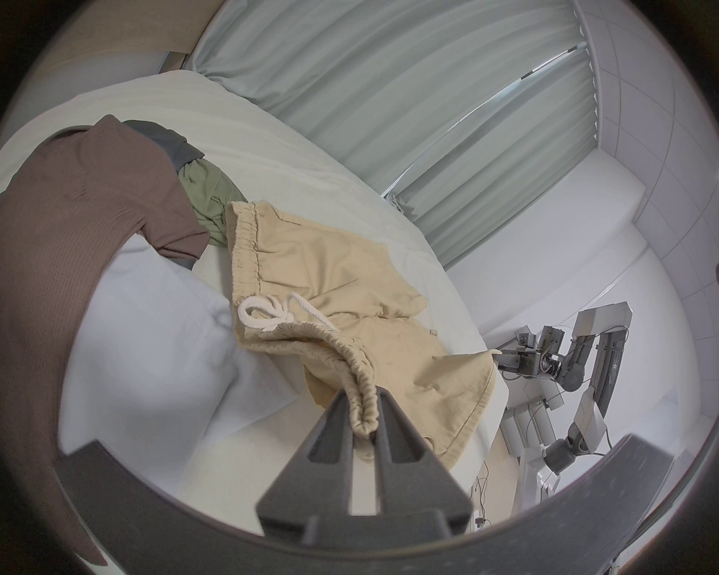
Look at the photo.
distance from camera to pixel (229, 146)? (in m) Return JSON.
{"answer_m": 0.315}

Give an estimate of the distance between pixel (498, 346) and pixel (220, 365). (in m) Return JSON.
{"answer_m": 2.607}

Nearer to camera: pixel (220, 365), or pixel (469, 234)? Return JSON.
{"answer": "pixel (220, 365)"}

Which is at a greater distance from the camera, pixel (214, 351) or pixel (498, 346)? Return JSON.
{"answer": "pixel (498, 346)"}

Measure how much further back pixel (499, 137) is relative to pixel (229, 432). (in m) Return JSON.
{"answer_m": 0.891}

